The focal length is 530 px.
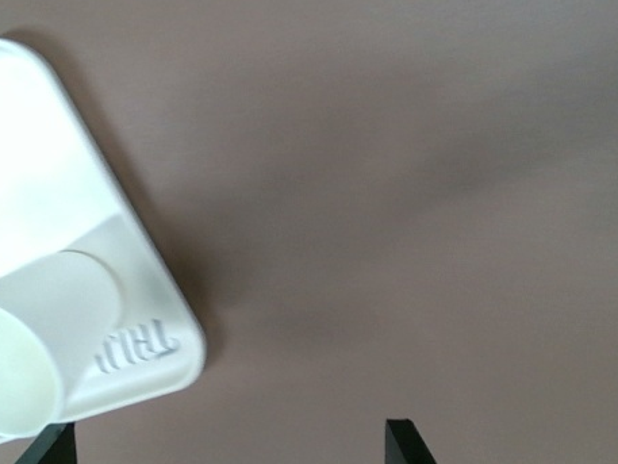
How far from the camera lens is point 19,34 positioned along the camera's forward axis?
0.252 metres

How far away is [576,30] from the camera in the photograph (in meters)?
0.219

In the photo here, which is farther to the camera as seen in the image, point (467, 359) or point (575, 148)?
point (467, 359)

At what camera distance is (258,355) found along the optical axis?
0.978 ft

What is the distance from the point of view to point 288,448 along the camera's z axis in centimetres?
31.9

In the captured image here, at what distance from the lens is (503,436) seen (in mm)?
293

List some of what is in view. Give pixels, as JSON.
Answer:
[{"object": "cup", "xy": [18, 344]}]

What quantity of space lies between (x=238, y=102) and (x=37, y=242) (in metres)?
0.149

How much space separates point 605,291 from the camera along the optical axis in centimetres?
25.6

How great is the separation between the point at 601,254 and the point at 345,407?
0.154 meters

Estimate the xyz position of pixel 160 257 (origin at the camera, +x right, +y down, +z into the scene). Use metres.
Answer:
(-0.082, 0.014, 0.284)

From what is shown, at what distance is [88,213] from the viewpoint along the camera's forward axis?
0.278 meters

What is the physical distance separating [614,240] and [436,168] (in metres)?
0.086

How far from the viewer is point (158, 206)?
0.274 metres

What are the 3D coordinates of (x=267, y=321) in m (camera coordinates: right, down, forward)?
(-0.024, 0.050, 0.290)

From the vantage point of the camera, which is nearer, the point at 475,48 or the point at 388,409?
the point at 475,48

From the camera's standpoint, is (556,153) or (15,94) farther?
(15,94)

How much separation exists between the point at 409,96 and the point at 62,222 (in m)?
0.196
